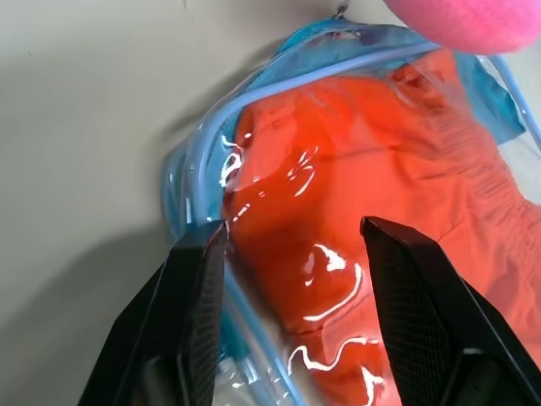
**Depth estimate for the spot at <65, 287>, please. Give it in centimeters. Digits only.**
9.2

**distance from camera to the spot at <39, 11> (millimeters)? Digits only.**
110

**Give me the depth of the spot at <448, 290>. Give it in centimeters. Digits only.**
6.6

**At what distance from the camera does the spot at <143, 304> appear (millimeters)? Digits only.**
68

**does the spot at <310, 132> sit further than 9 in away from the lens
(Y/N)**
N

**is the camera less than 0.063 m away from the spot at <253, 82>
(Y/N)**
N

